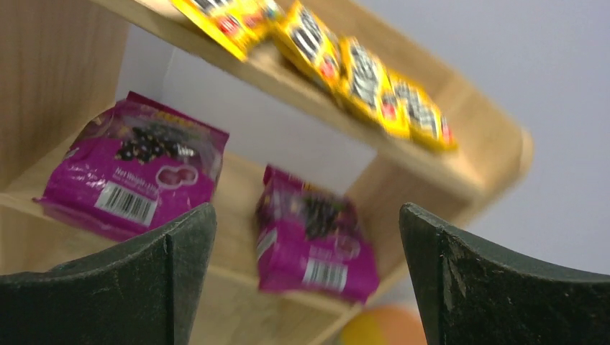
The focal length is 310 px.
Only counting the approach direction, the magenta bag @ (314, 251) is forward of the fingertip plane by 6.1 centimeters.
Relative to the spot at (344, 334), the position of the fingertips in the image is higher.
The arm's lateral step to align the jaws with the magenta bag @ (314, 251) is 0.6 centimeters right.
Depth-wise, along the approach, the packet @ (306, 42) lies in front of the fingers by 13.1 centimeters.
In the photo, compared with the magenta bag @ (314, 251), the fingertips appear higher.
